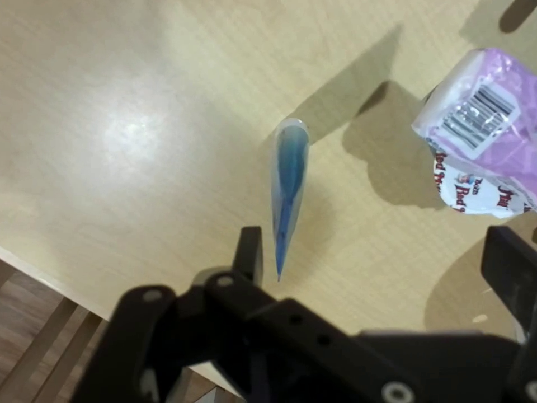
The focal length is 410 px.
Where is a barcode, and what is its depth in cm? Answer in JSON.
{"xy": [473, 122], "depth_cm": 22.7}
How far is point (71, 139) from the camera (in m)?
0.344
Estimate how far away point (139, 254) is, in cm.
40.8
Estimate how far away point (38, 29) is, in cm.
30.0
